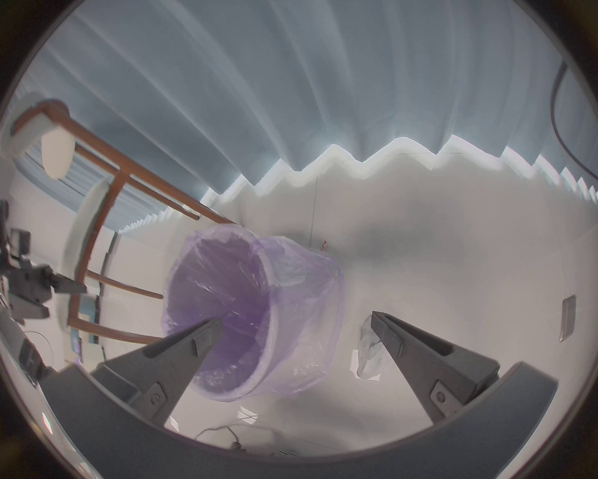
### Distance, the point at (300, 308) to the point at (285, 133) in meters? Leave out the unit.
0.411

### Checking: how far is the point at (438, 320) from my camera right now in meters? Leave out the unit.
0.239

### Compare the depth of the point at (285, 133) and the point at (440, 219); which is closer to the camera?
point at (440, 219)

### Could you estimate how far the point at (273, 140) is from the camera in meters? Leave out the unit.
0.409

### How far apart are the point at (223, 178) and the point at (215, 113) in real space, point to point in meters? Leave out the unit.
0.314

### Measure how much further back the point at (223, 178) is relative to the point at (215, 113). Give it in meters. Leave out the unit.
0.287

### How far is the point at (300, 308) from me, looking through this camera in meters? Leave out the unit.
0.165

